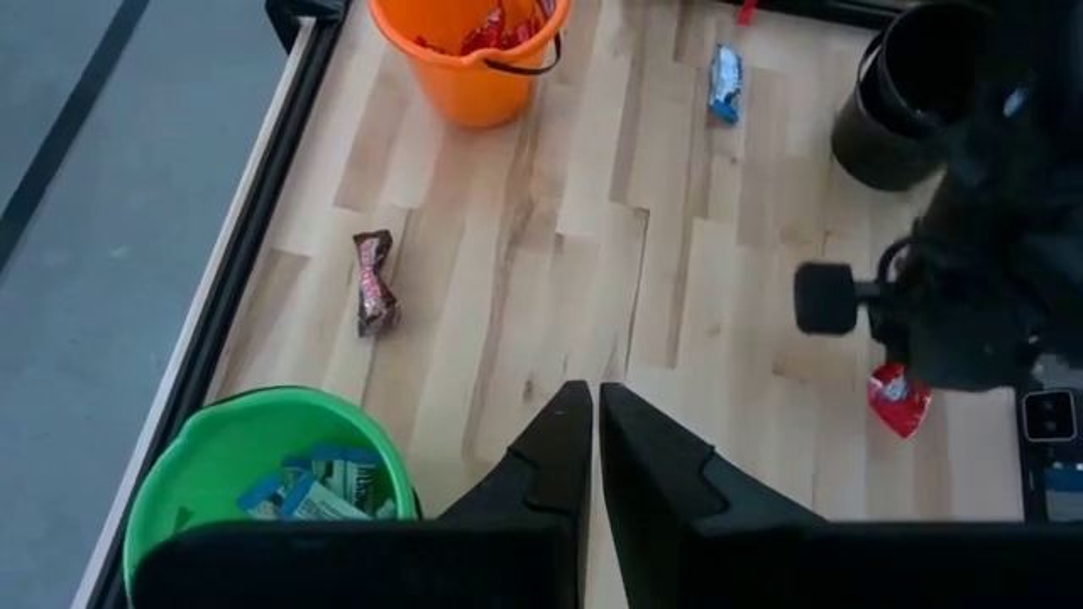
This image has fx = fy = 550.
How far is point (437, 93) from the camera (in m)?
0.50
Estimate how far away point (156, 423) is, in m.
0.45
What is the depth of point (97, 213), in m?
1.40
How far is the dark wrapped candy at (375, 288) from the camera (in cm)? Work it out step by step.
True size ≈ 9.3 cm
Edges: (372, 232), (378, 334)
Apparent size = sqrt((378 - 372)^2 + (334 - 232)^2) = 102 px
Distance from the camera = focal length * true size / apparent size = 550 * 9.3 / 102 = 50.1 cm
